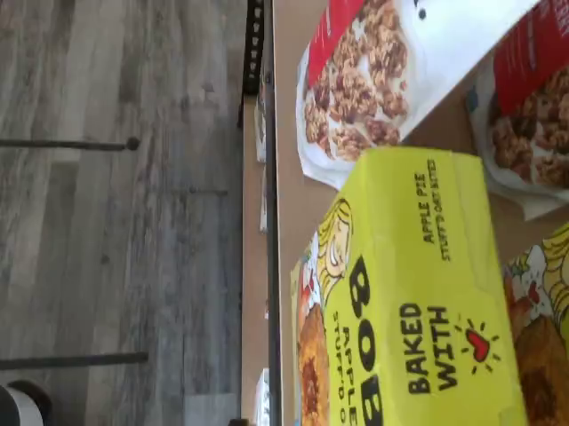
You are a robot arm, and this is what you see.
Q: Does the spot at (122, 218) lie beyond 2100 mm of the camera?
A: No.
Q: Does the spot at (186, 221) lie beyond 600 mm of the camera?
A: Yes.
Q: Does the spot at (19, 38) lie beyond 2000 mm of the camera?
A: No.
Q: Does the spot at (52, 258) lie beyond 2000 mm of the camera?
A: No.
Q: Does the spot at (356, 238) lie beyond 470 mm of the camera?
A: No.
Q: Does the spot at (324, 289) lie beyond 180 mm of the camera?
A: Yes.
